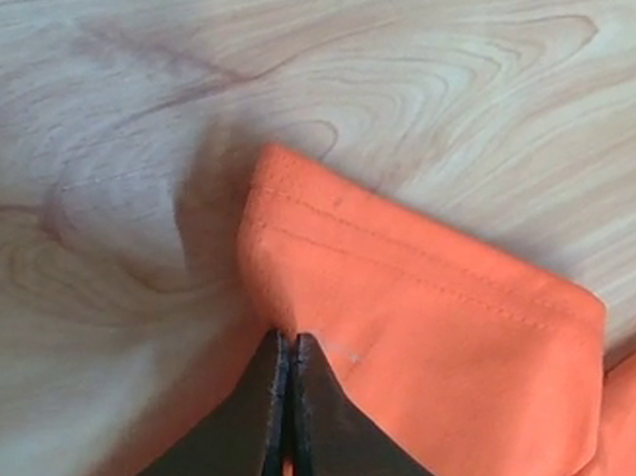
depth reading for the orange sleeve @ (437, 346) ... 19 cm
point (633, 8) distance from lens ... 21 cm
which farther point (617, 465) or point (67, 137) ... Point (617, 465)
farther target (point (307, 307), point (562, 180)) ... Point (562, 180)
